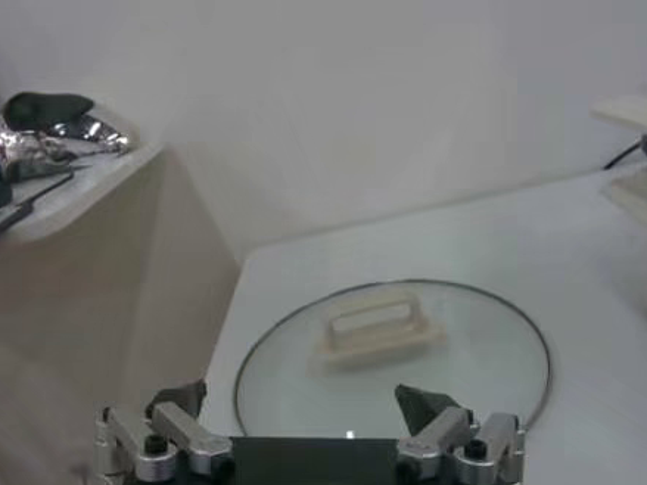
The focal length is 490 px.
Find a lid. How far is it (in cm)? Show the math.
Pixel: (436, 336)
Endpoints: (246, 358), (548, 358)
Size in pixels = 548 - 246 = 302 px
True size ≈ 28.3 cm
Depth = focal length * true size / size in pixels = 490 * 28.3 / 302 = 45.9 cm
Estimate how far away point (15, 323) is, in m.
0.902
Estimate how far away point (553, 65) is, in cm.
63.6
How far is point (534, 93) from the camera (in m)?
0.654
